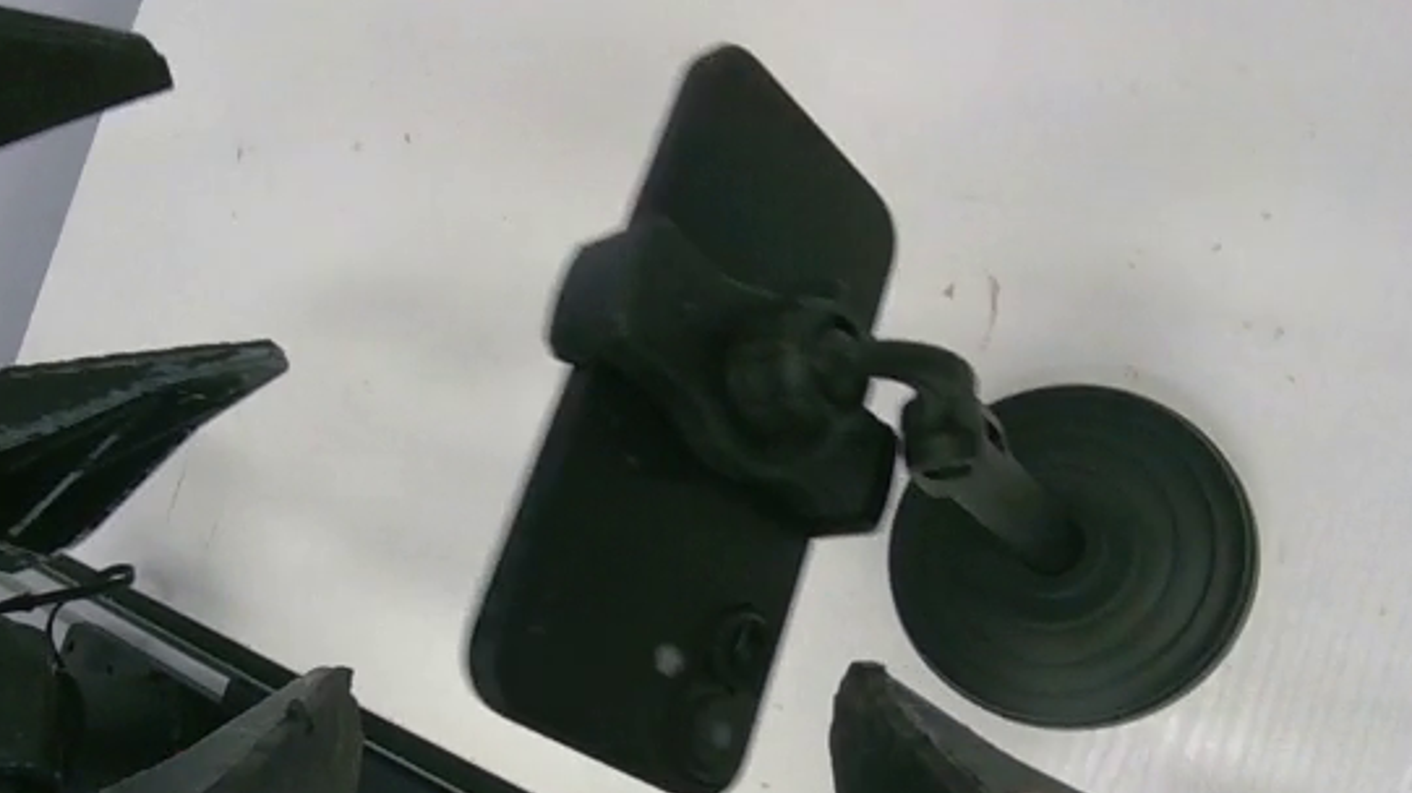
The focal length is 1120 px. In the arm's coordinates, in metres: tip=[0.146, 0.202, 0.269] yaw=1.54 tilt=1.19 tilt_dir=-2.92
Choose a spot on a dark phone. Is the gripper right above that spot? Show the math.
Dark phone: at (640, 593)
Going straight down, the gripper lands at: (1003, 733)
Error right in the image ≈ -0.021 m
Error up in the image ≈ 0.019 m
Image right, in the arm's axes = (cos(yaw), sin(yaw)) = (cos(1.54), sin(1.54)) = (0.031, 1.000)
Image up, in the arm's axes = (-sin(yaw), cos(yaw)) = (-1.000, 0.031)
Move = error right × image right + error up × image up = -0.021 × (0.031, 1.000) + 0.019 × (-1.000, 0.031) = (-0.020, -0.020) m
Target = tip + move = (0.146, 0.202) + (-0.020, -0.020) = (0.126, 0.182) m
Length of the move = √((-0.020)² + (-0.020)²) = 0.028 m
Lined up (within 0.02 m)? 0.028 ≥ 0.02, so no
